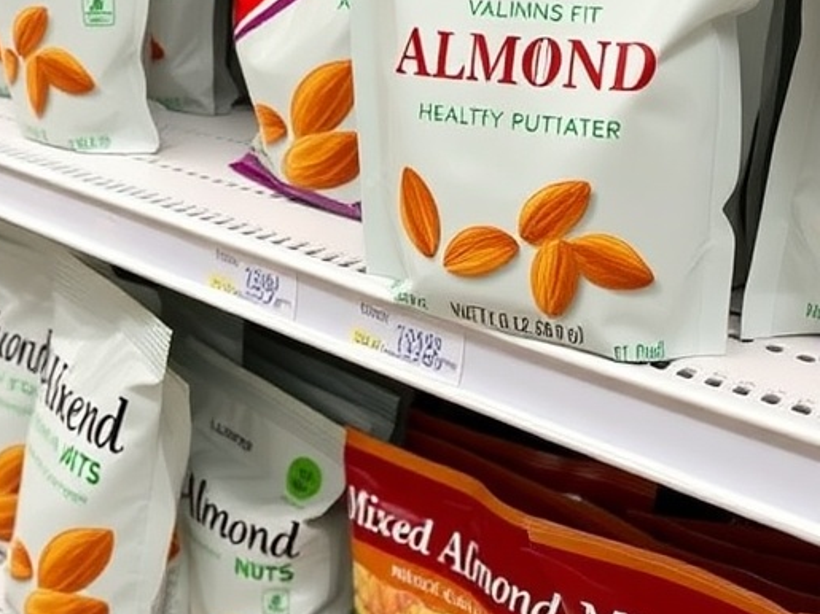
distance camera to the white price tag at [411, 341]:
66.3 cm
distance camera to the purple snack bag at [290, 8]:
76.2 cm
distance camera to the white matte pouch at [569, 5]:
59.8 cm
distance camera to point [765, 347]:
60.9 cm
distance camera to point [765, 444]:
55.8 cm
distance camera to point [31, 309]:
100.7 cm
